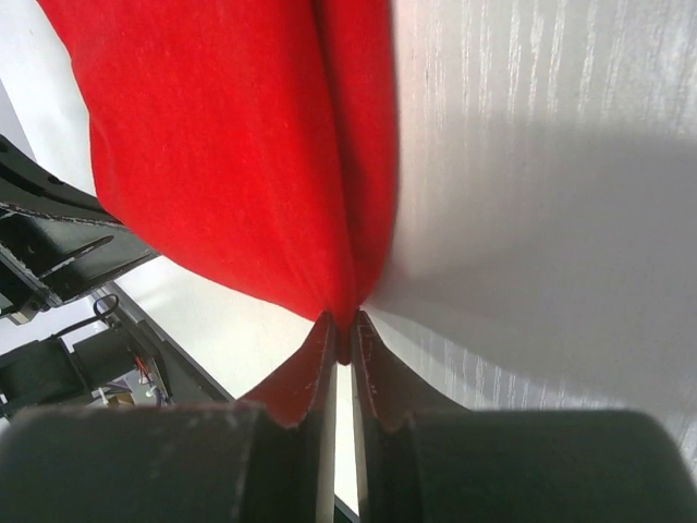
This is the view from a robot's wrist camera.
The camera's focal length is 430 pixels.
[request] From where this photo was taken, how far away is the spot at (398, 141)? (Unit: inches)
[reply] 4.6 in
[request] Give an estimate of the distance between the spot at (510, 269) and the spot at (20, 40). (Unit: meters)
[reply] 0.527 m
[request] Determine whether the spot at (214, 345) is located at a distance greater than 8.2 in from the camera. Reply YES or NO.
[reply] YES
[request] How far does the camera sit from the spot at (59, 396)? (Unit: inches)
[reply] 18.3 in
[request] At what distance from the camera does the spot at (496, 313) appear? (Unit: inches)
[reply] 4.6 in
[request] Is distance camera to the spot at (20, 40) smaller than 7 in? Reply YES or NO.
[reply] NO
